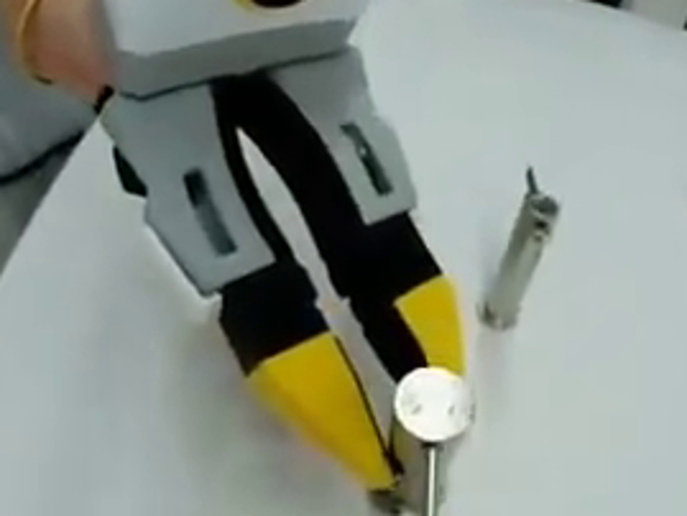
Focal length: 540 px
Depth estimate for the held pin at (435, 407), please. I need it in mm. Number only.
118
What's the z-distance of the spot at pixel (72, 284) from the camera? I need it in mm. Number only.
222
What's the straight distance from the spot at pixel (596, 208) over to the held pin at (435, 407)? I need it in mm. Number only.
192
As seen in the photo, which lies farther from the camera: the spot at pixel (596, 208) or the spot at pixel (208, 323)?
spot at pixel (596, 208)
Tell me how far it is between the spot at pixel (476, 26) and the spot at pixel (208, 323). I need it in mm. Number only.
326
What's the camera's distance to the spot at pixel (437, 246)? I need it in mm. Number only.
240
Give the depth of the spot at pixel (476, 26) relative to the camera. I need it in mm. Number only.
401
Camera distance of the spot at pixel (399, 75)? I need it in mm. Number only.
340
